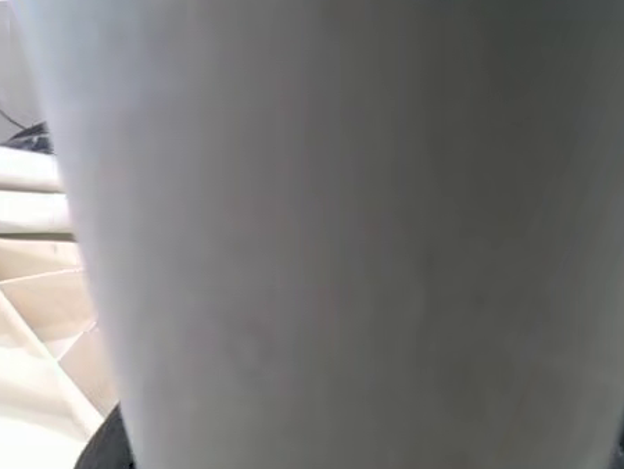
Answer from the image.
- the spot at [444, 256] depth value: 5 centimeters
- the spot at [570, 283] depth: 5 centimeters
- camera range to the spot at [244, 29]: 4 centimeters
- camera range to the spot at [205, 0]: 4 centimeters
